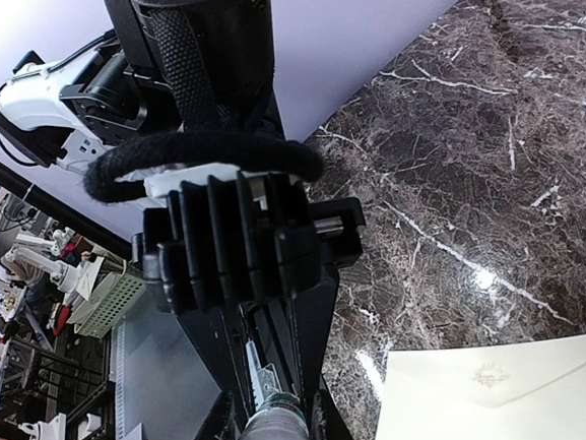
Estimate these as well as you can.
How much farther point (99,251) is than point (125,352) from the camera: 0.11 m.
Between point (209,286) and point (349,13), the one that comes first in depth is point (209,286).
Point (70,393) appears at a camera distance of 2.29 m.
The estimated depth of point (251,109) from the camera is 0.16 m.
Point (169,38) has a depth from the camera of 0.11 m.
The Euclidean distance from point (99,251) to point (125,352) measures 0.28 m.
